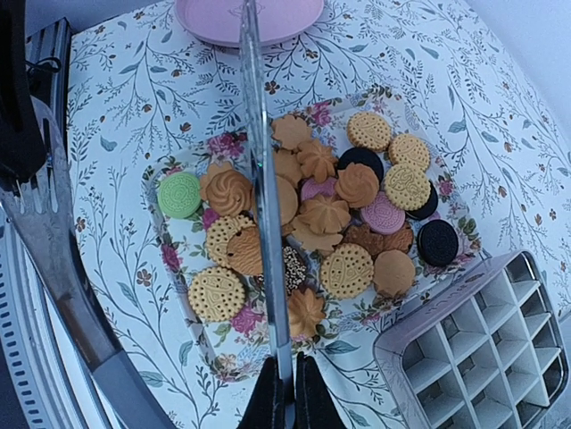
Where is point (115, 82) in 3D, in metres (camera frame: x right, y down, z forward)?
(-0.210, -0.159, 0.310)

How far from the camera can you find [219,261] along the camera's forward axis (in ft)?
0.821

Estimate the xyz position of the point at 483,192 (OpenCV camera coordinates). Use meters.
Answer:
(0.232, -0.024, 0.307)

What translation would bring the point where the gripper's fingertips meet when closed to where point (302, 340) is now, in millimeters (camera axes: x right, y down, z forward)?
(13, 57, 153)

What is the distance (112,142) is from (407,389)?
363 mm

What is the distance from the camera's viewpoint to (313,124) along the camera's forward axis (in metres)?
0.307

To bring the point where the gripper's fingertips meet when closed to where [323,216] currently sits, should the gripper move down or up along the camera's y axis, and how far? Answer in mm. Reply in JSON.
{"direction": "up", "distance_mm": 49}

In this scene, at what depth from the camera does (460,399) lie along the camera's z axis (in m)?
0.199

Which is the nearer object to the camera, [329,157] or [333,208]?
[333,208]

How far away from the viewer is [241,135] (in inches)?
11.30

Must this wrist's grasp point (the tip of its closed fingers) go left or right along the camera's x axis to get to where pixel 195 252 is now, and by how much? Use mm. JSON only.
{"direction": "left", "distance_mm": 82}

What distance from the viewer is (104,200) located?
0.270 m

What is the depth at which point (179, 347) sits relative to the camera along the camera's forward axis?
0.786 ft

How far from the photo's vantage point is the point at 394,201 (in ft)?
0.880

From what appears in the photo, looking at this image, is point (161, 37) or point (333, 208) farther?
point (161, 37)

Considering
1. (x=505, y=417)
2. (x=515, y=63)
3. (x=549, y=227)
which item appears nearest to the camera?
(x=505, y=417)

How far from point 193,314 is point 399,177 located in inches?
8.82

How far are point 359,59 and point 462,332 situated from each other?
0.334m

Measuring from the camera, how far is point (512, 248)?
0.292m

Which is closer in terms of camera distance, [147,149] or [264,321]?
[264,321]

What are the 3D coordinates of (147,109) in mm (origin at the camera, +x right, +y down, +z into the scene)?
(-154, -115, 302)

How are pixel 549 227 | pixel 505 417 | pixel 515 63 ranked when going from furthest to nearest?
pixel 515 63, pixel 549 227, pixel 505 417

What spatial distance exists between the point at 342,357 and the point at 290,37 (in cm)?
34.7

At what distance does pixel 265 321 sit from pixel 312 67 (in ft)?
0.926

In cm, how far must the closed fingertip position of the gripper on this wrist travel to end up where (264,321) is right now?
16.4

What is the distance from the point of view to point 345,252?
0.247 m

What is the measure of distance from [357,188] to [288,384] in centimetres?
20.8
